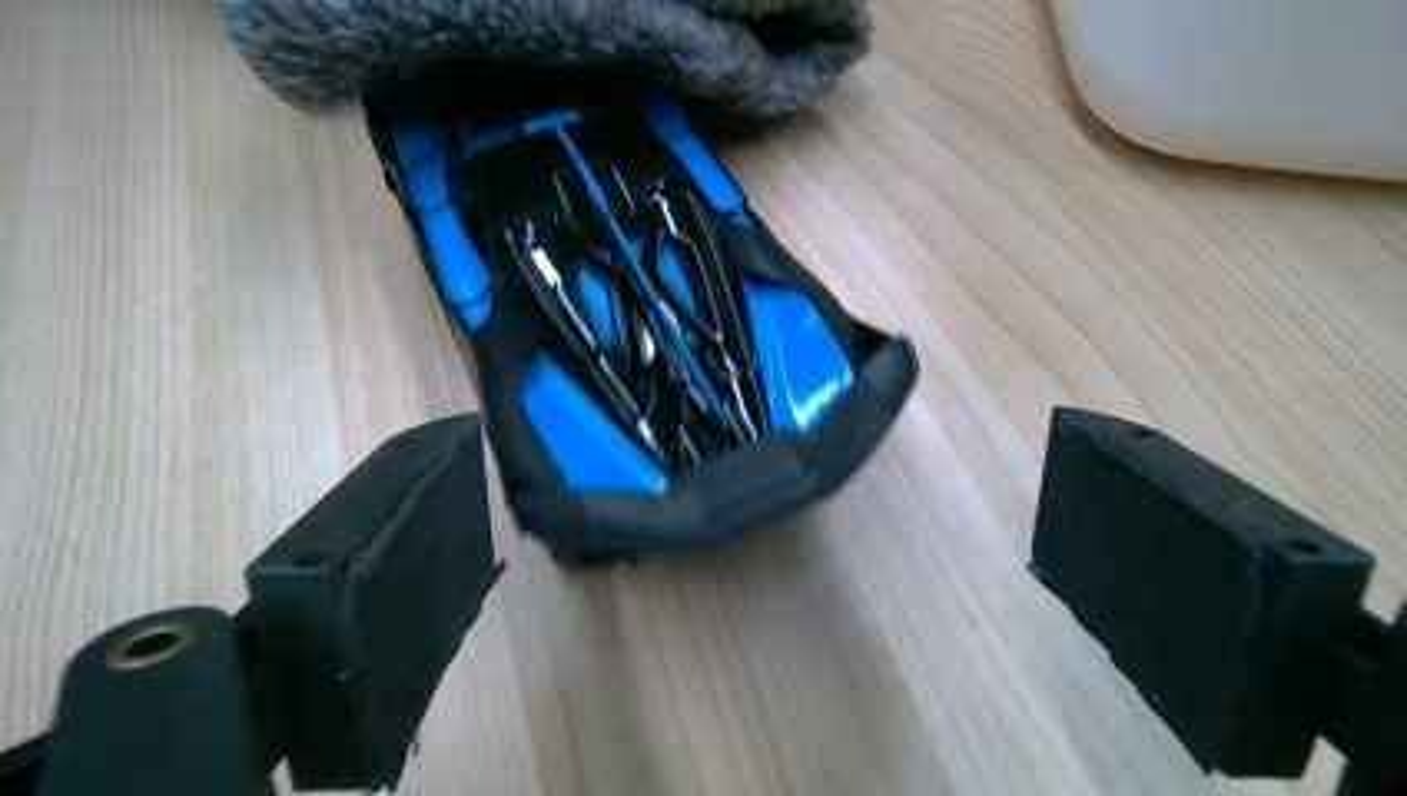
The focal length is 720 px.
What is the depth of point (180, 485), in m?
0.135
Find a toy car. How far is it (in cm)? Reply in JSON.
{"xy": [691, 389], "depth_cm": 11.5}
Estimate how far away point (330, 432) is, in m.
0.143
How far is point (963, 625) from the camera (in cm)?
12.9
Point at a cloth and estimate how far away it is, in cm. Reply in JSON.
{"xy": [754, 54], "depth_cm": 16.2}
